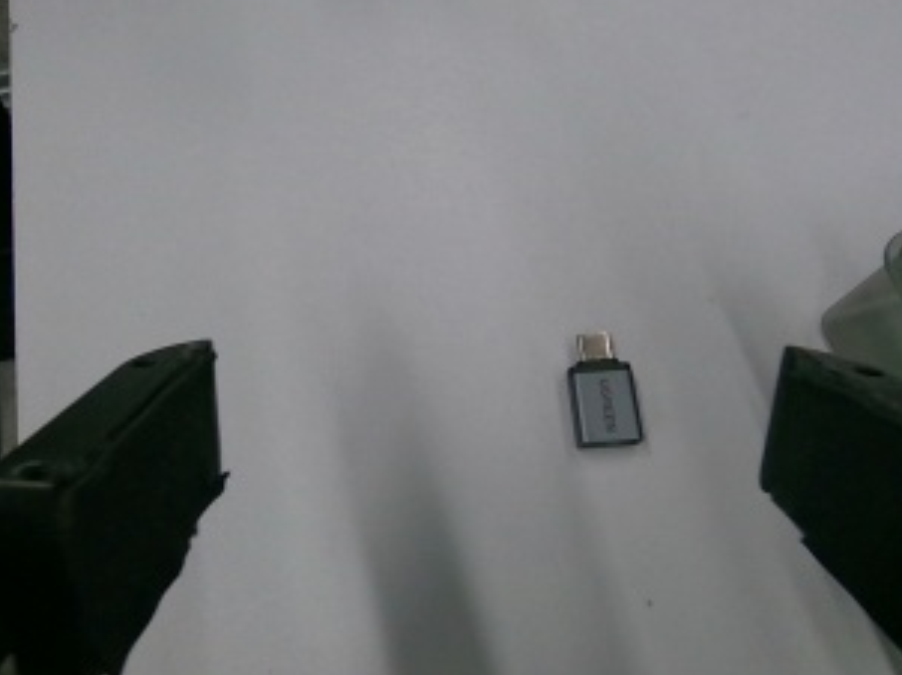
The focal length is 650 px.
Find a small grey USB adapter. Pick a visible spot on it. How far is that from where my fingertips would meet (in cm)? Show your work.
Where the fingertips would meet: at (477, 360), depth ≈ 11.2 cm
Small grey USB adapter: at (601, 374), depth ≈ 14.7 cm
Forward = object depth - fingertip depth = 14.7 - 11.2 = 3.5 cm
Right of the fingertips ≈ 3.1 cm
Down from the fingertips ≈ 0.5 cm
Distance = √(forward² + right² + down²) = √(3.5² + 3.1² + 0.5²) = 4.7 cm
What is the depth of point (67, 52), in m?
0.201
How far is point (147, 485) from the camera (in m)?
0.073
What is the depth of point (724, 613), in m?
0.135
